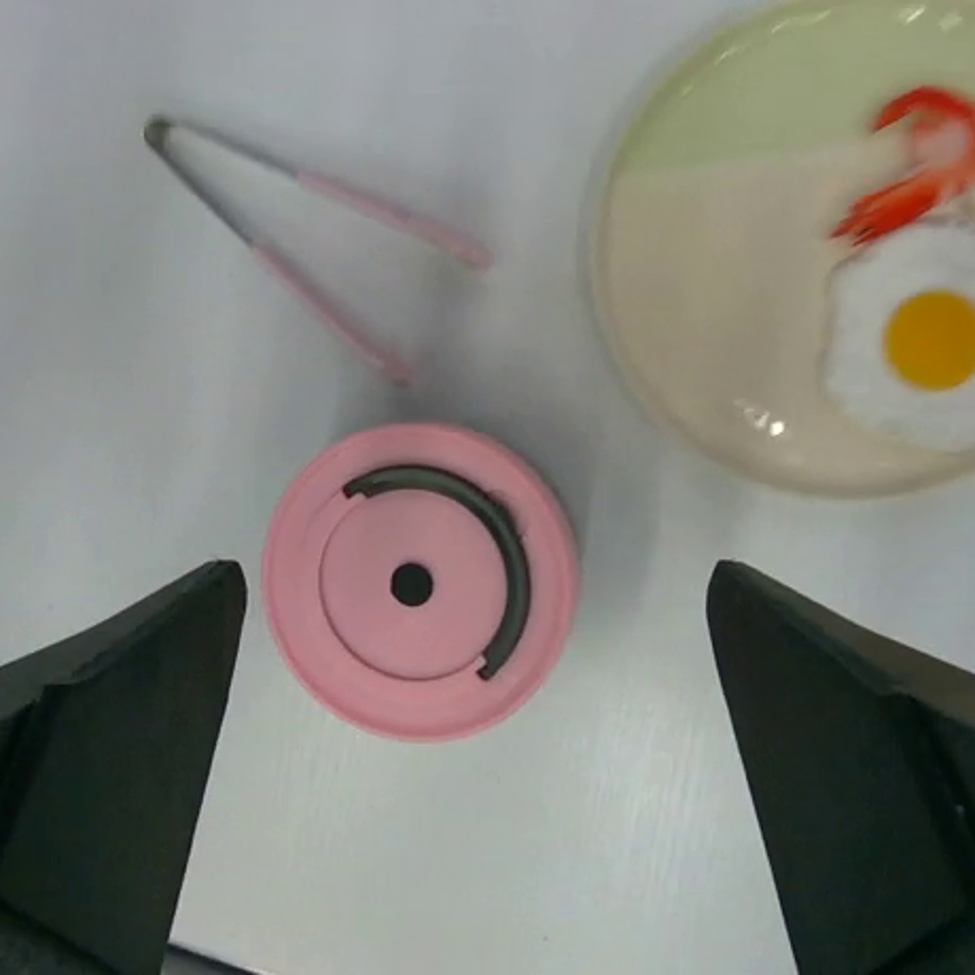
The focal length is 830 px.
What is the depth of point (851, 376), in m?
0.337
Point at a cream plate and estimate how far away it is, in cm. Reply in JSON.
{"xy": [730, 340], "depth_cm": 35.0}
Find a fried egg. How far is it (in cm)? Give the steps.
Pixel: (935, 340)
Edge pixels: (932, 449), (950, 223)
Size in the image = sqrt((950 - 932)^2 + (449 - 223)^2) = 227 px
Actual size: about 9.1 cm
Depth = focal length * actual size / size in the image = 830 * 9.1 / 227 = 33.3 cm
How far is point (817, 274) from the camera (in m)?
0.342
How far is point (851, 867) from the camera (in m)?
0.095
